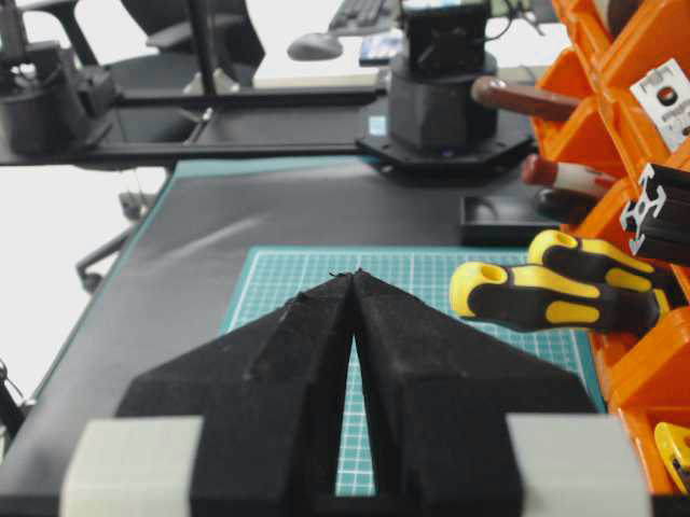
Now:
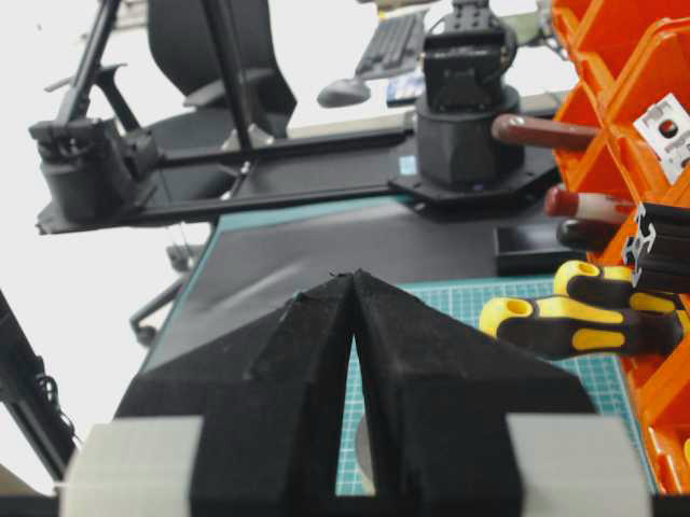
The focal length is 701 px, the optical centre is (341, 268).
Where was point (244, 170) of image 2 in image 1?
[206, 117]
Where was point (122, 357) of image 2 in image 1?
[65, 304]
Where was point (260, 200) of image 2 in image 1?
[221, 149]
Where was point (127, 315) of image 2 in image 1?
[74, 261]
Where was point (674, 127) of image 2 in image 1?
[673, 95]
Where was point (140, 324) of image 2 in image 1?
[87, 271]
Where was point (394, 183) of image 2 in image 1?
[361, 143]
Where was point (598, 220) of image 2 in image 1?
[577, 191]
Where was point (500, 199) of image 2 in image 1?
[469, 168]
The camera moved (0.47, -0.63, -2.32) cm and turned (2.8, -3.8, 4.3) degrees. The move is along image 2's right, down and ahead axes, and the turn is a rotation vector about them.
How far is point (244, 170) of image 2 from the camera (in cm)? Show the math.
Match in image 1: (206, 117)
Lens distortion: small
Corrected for the turn = (206, 117) rotated by (-2.8, 3.8, -4.3) degrees = (245, 162)
Shift in y = 162 - 170 = -8 px, too small to triangulate
Depth by eye ≈ 88.6 cm
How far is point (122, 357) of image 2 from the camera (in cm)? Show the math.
Match in image 1: (65, 304)
Lens distortion: small
Corrected for the turn = (65, 304) rotated by (-2.8, 3.8, -4.3) degrees = (121, 356)
Shift in x = 121 - 122 = -1 px, too small to triangulate
Depth by eye ≈ 163.2 cm
